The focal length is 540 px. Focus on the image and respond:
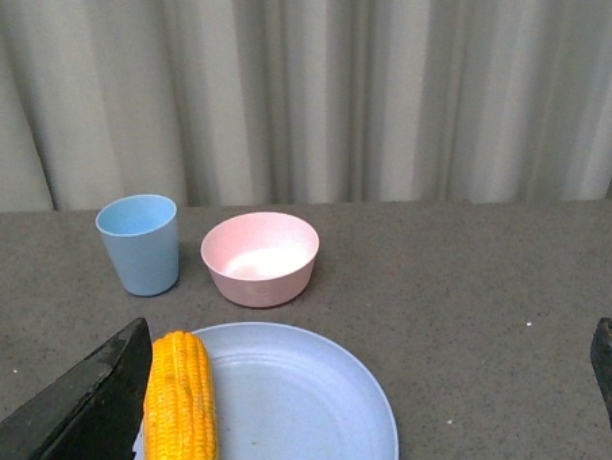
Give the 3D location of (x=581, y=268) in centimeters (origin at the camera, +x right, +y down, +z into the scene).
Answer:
(29.7, 4.2, 57.3)

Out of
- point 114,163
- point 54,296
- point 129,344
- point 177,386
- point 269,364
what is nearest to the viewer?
point 129,344

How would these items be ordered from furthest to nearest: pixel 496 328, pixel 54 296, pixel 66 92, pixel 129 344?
pixel 66 92 > pixel 54 296 > pixel 496 328 > pixel 129 344

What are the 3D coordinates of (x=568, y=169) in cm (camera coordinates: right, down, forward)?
(35.2, -8.1, 71.1)

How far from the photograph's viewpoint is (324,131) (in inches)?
26.50

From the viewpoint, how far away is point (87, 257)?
2.014 ft

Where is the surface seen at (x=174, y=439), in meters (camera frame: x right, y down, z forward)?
(-0.084, 0.134, 0.350)

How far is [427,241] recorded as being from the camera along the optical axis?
628 millimetres

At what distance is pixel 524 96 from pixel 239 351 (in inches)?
17.77

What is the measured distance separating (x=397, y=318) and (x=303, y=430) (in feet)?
0.511

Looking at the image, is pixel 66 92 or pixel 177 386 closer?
pixel 177 386

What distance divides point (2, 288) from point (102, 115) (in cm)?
22.2

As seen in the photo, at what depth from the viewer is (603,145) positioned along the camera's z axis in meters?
0.666

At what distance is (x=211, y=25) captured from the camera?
1.946ft

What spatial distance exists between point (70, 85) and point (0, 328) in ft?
0.915

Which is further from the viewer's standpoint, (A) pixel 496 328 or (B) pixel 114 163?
(B) pixel 114 163

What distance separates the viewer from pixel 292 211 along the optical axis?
0.699m

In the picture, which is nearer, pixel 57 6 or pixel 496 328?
pixel 496 328

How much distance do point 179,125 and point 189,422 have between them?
0.422 meters

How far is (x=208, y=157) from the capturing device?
69.7cm

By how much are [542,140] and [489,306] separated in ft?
0.969

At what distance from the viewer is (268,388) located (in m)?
0.439

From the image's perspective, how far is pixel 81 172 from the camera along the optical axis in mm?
689
